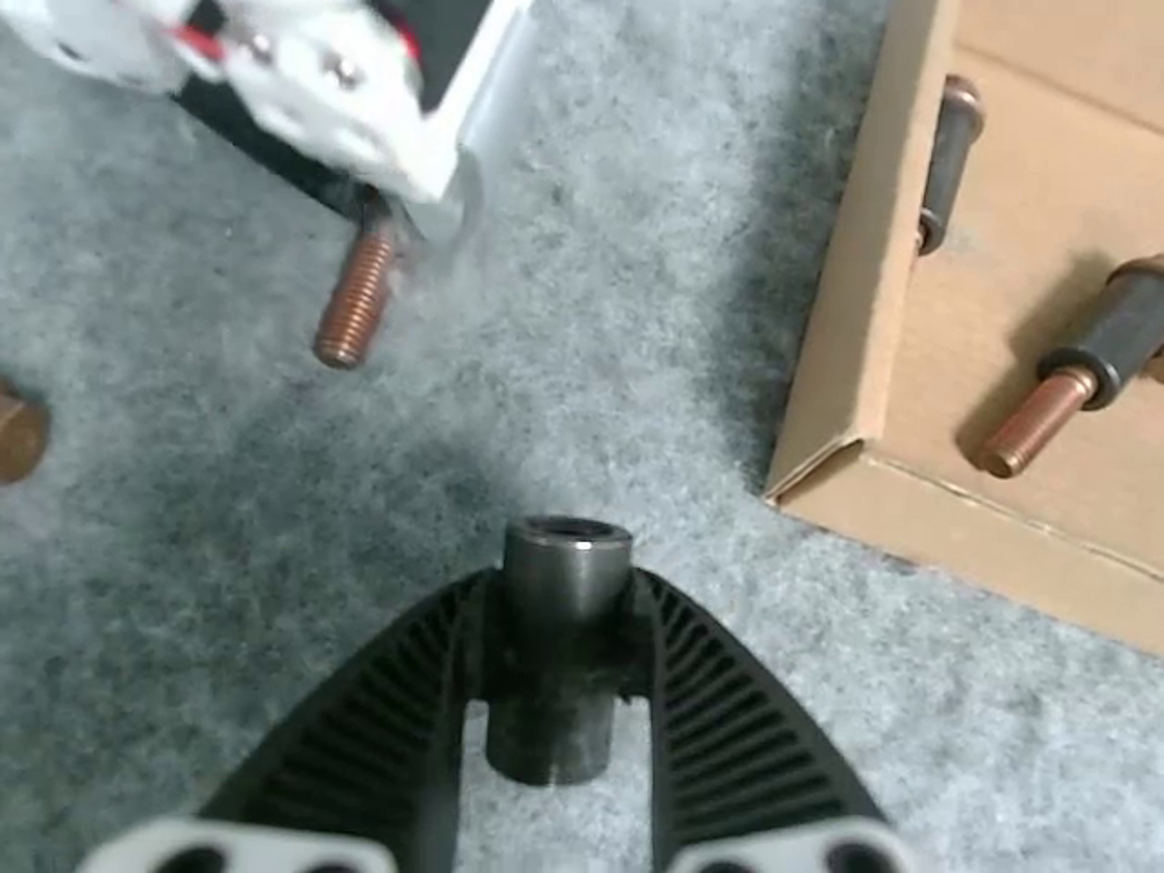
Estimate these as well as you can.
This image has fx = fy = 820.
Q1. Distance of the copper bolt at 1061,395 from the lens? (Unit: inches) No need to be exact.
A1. 7 inches

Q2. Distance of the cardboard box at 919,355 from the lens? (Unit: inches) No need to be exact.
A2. 7 inches

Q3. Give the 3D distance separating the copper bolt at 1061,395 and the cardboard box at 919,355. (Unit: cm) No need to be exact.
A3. 3 centimeters

